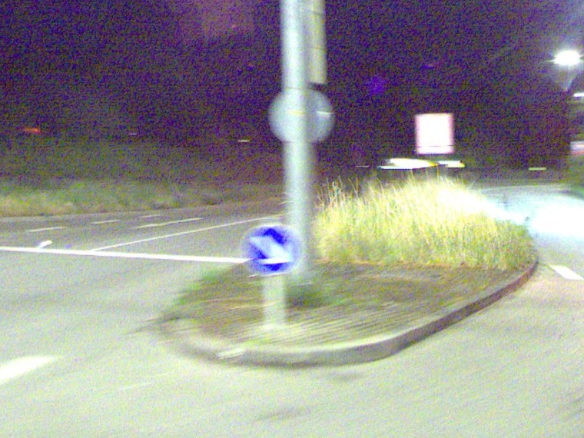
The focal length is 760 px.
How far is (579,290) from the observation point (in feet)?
31.2

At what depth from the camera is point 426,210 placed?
1242cm

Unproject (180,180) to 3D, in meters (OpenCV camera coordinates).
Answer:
(-5.10, -1.69, 34.00)

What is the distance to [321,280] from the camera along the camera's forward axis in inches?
317

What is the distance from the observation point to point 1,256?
37.9 ft

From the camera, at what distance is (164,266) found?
11.0 m

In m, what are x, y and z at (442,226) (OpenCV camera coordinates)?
(2.32, 0.09, 12.11)

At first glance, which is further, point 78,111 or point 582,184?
point 582,184

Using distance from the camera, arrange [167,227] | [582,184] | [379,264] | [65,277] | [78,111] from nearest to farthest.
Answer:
1. [65,277]
2. [379,264]
3. [167,227]
4. [78,111]
5. [582,184]

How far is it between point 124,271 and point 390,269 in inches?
141

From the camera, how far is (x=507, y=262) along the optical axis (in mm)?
10975

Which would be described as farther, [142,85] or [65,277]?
[142,85]

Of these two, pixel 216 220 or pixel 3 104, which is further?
pixel 3 104

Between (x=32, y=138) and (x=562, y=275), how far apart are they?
26.5 meters

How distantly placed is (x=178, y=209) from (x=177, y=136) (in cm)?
2407

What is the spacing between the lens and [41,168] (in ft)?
99.9

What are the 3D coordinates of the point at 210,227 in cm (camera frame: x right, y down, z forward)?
(-193, 17, 1763)

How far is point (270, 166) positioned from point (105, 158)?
19.7 metres

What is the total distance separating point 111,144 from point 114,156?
1002mm

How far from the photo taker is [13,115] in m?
33.2

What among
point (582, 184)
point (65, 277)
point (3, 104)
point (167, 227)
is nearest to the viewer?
point (65, 277)

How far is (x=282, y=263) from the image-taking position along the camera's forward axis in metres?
6.56

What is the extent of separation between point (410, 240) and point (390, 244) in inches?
13.0
